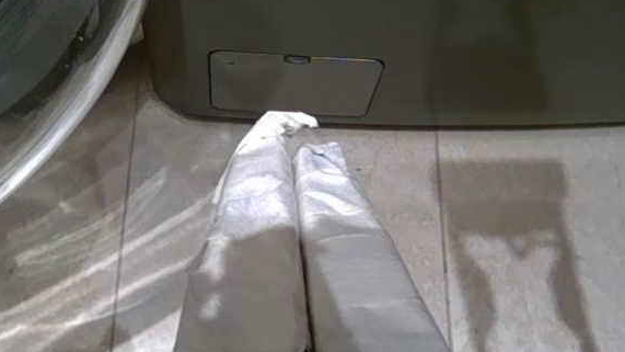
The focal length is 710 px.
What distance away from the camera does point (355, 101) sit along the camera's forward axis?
2.375ft

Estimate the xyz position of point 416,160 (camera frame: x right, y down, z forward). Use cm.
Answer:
(10.7, -1.6, 78.6)

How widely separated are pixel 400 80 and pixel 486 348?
0.272 metres

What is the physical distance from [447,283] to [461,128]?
17.5 cm

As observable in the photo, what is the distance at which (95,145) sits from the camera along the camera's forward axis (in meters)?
0.751

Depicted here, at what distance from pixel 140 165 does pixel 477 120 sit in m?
0.361

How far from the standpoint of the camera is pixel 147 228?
0.718 metres

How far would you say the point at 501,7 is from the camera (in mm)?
602

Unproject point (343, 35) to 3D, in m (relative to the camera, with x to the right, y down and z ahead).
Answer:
(0.023, -0.121, 0.623)

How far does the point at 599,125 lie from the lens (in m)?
0.823

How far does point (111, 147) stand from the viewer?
751mm

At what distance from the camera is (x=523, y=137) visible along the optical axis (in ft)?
2.656

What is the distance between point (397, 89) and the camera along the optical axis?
710 mm

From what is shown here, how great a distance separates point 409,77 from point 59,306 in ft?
1.335

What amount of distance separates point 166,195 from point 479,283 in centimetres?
33.2

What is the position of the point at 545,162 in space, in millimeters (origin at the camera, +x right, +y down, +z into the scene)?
(247, -14, 801)

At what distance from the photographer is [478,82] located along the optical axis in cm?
70.7
